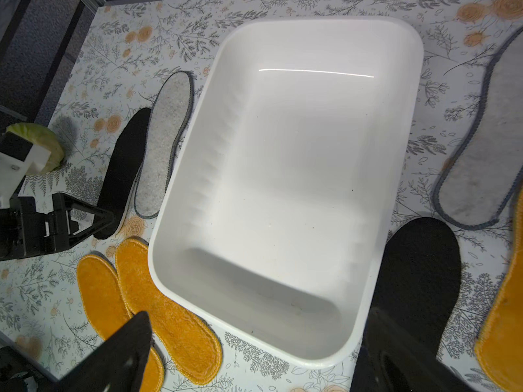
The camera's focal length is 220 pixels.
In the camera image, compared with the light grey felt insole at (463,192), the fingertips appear lower.
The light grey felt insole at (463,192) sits 281 millimeters from the gripper's fingertips.
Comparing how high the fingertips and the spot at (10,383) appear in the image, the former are higher.
